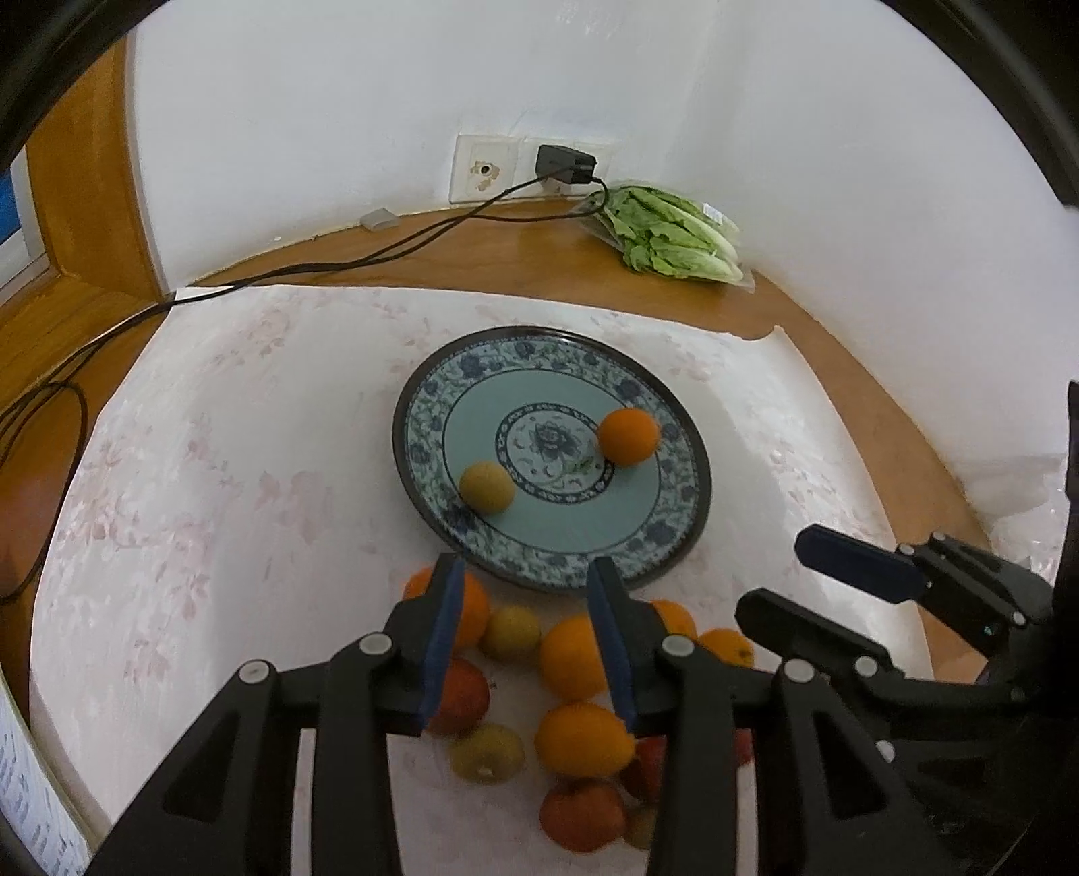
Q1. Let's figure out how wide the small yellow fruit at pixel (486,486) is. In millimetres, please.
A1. That'd be about 24 millimetres.

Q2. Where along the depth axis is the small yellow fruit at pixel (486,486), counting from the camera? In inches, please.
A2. It's about 7.2 inches away.

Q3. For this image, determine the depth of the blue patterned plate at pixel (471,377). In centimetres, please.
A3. Estimated at 24.0 centimetres.

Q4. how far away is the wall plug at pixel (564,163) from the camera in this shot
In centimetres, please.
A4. Maybe 40.0 centimetres.

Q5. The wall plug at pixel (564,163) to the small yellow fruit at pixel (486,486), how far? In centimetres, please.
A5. approx 43.1 centimetres

